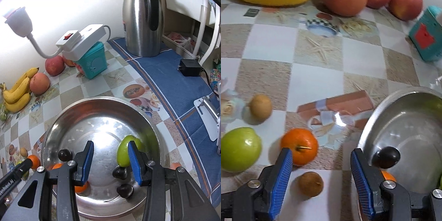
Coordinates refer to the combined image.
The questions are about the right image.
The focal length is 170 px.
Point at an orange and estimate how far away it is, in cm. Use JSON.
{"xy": [299, 146], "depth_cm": 15.0}
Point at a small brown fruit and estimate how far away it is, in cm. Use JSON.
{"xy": [310, 183], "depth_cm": 14.9}
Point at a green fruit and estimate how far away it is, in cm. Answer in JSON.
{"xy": [239, 148], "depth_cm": 13.5}
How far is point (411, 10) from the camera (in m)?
0.265
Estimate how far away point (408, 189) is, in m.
0.185
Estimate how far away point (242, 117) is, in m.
0.176
